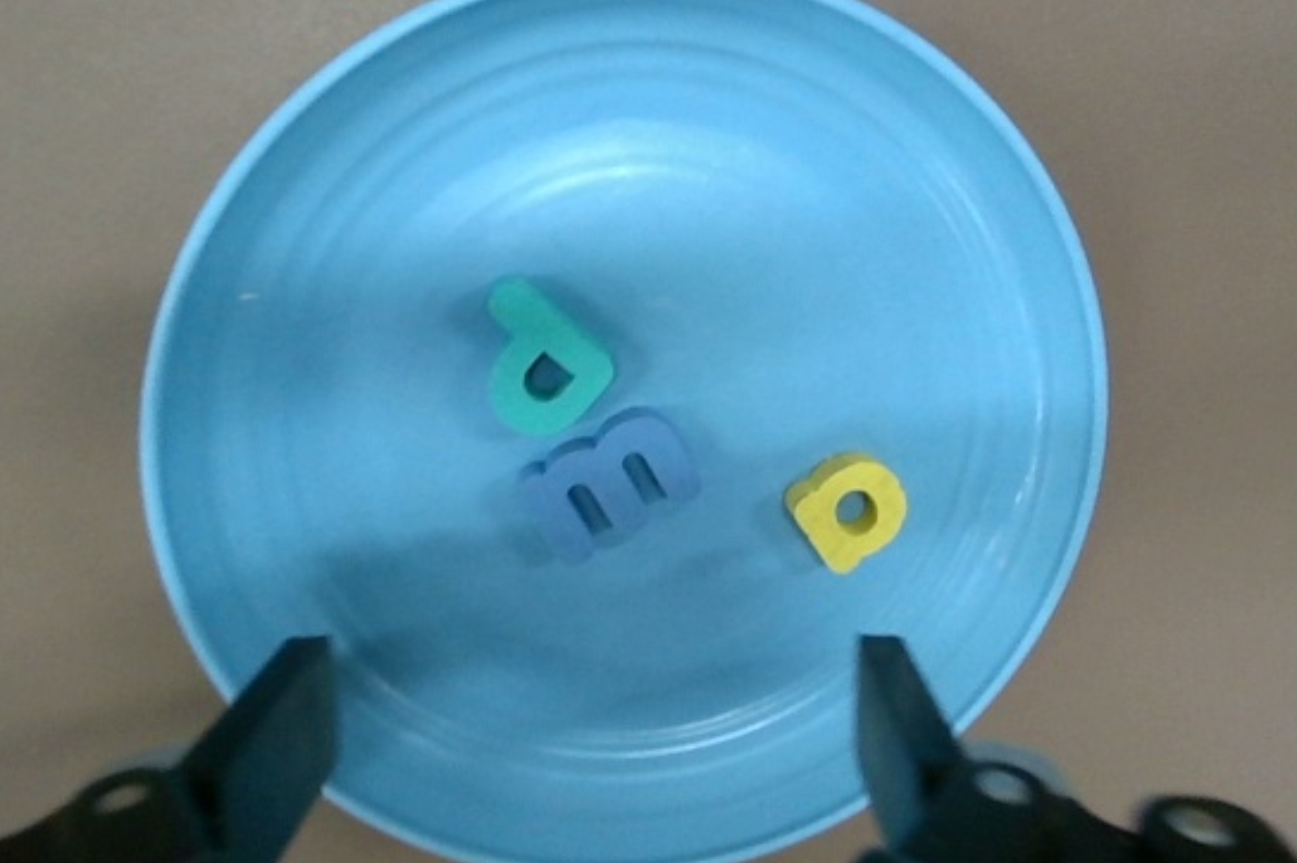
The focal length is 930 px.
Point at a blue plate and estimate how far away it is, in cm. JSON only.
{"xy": [673, 108], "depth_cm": 19.2}
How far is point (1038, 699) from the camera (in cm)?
24.4
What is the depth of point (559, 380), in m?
0.199
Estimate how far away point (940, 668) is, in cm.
21.5
